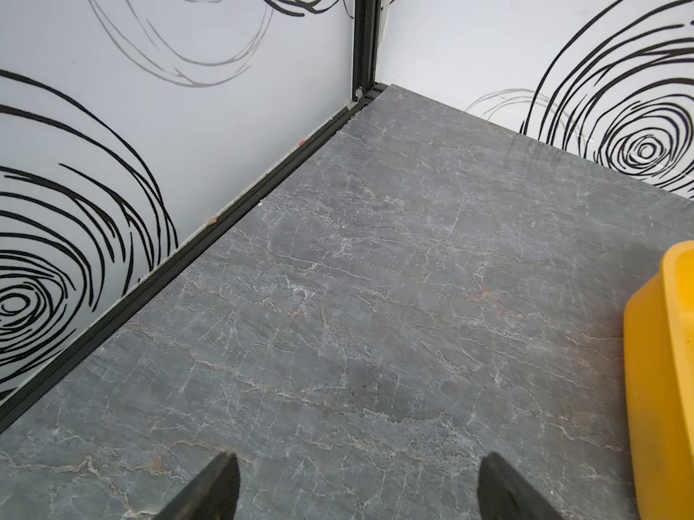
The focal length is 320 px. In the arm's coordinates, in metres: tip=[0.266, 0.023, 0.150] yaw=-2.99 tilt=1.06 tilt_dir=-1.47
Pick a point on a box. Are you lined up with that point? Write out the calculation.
Box: pixel (653, 370)
Going straight down, the gripper lands at: (340, 489)
Error right in the image ~ 0.219 m
Error up in the image ~ 0.066 m
Image right, in the arm's axes = (cos(yaw), sin(yaw)) = (cos(-2.99), sin(-2.99)) = (-0.989, -0.151)
Image up, in the arm's axes = (-sin(yaw), cos(yaw)) = (0.151, -0.989)
Move = error right * image right + error up * image up = 0.219 * (-0.989, -0.151) + 0.066 * (0.151, -0.989) = (-0.207, -0.098) m
New position = tip + move = (0.266, 0.023) + (-0.207, -0.098) = (0.059, -0.075) m
Length of the move = sqrt((-0.207)**2 + (-0.098)**2) = 0.229 m
Lined up (within 0.02 m)? 0.229 >= 0.02, so no
